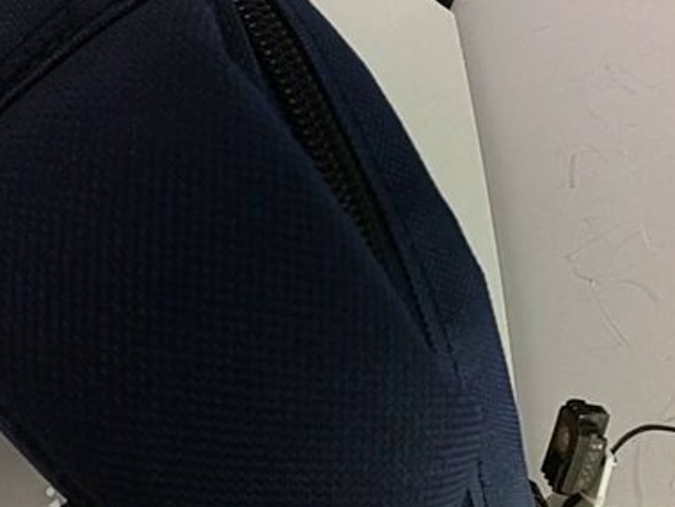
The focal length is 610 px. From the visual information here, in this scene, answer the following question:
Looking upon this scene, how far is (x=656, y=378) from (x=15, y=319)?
0.733m

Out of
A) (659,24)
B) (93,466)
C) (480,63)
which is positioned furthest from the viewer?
(480,63)

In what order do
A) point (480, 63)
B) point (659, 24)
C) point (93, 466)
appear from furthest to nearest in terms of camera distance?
point (480, 63) → point (659, 24) → point (93, 466)

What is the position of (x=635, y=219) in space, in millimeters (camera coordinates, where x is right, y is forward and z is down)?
(360, 672, -42)

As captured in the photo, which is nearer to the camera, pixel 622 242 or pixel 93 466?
pixel 93 466

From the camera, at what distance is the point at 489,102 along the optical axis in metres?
0.800

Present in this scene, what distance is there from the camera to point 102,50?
6.5 cm

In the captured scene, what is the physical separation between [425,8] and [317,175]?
0.741 metres

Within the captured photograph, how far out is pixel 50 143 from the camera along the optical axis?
0.062 meters

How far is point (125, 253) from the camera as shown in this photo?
0.062m

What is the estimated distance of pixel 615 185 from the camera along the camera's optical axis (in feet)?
2.253

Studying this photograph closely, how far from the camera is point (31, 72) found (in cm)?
6.4

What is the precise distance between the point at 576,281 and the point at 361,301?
713 mm

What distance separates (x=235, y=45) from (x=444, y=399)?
0.050 meters

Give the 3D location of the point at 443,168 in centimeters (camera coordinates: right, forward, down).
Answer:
(12.1, 68.2, -9.8)

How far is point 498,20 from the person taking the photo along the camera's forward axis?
0.792 metres

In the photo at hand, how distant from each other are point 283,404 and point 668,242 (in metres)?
0.703

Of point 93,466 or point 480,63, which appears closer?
point 93,466

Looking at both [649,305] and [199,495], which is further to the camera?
[649,305]

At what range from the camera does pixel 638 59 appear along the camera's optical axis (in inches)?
26.26

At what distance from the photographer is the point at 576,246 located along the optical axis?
0.718 meters

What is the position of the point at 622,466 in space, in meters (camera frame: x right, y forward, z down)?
(0.353, 0.664, 0.266)
